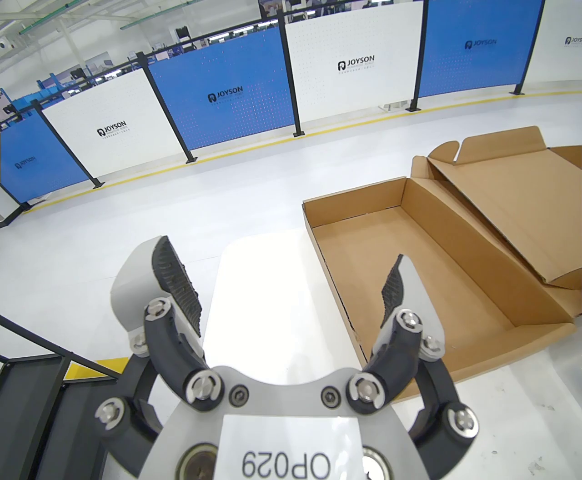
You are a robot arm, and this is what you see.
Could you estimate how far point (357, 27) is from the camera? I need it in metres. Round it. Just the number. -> 1.91
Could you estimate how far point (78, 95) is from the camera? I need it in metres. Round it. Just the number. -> 2.06
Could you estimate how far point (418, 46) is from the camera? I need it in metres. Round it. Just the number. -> 2.03
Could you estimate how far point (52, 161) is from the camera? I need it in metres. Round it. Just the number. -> 2.34
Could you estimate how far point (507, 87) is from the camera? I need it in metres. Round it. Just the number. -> 2.34
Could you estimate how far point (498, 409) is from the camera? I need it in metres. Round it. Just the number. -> 0.20
